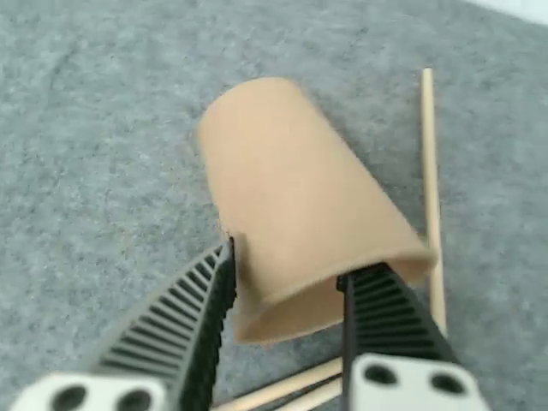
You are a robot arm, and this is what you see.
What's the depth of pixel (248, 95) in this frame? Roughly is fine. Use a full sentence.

Looking through the camera, pixel (248, 95) is about 7 inches away.

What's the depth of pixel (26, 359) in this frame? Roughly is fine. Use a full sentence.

Looking through the camera, pixel (26, 359) is about 7 inches away.

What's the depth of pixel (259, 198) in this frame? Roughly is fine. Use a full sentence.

Looking through the camera, pixel (259, 198) is about 5 inches away.

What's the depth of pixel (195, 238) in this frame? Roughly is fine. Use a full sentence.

Looking through the camera, pixel (195, 238) is about 7 inches away.

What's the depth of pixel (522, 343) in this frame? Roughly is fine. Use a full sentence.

Looking through the camera, pixel (522, 343) is about 7 inches away.

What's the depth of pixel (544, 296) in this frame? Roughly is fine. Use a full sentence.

Looking through the camera, pixel (544, 296) is about 7 inches away.

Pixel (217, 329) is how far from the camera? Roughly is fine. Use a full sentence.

The distance from the camera to pixel (217, 329) is 4 inches.

